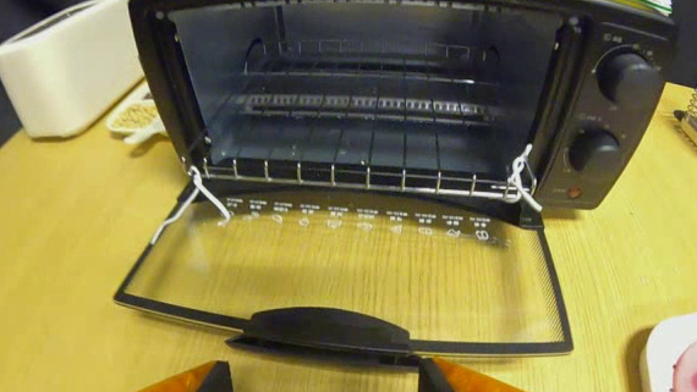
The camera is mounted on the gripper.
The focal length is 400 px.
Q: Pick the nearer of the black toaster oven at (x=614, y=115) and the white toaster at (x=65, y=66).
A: The closer one is the black toaster oven.
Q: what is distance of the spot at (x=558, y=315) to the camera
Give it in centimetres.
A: It's roughly 23.9 centimetres from the lens.
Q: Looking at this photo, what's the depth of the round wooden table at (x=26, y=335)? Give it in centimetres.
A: Close to 23.4 centimetres.
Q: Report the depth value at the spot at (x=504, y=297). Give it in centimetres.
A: About 25.5 centimetres from the camera.
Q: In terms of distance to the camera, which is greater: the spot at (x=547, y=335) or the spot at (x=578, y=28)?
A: The more distant is the spot at (x=547, y=335).
